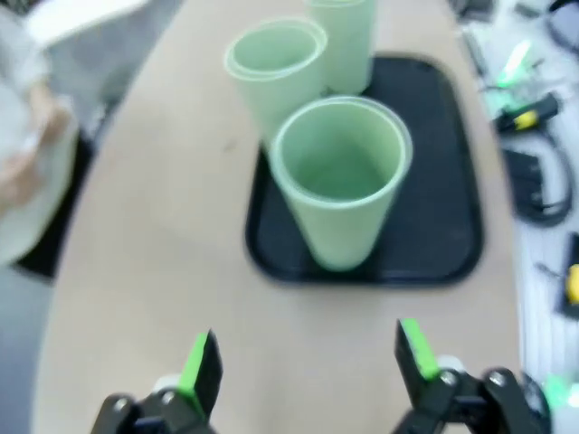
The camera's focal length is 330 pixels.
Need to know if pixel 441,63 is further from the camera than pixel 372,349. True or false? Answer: true
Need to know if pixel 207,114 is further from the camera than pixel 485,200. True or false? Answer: true
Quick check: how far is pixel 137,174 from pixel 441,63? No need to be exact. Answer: approximately 49 cm
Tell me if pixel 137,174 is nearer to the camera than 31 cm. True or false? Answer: false
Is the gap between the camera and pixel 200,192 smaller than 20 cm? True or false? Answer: false
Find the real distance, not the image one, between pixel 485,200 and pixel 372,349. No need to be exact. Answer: approximately 21 cm
